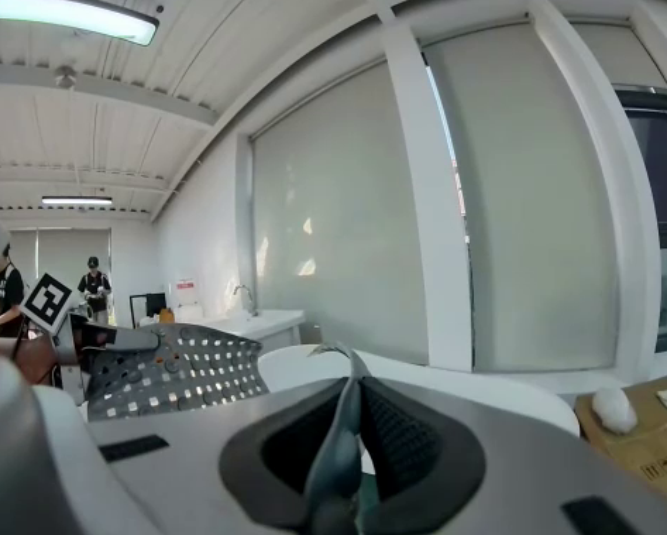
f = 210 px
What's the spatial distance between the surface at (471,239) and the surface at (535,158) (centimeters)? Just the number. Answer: 53.6
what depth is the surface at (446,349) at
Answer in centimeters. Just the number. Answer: 89.5
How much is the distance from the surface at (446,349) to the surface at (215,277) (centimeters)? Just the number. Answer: 222.9
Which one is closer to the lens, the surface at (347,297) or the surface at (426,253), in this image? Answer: surface at (426,253)
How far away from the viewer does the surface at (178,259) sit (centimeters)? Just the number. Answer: 302.6
